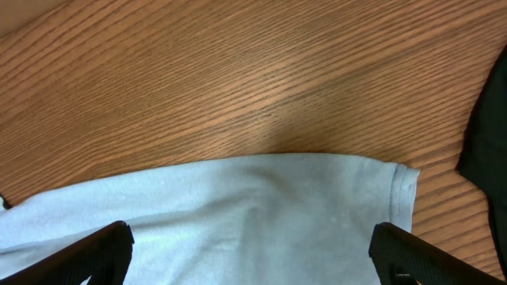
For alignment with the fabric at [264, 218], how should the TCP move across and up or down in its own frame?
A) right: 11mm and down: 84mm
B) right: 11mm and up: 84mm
A) right: 11mm and down: 84mm
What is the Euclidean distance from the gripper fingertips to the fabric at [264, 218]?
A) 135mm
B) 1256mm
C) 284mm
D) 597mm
A) 135mm
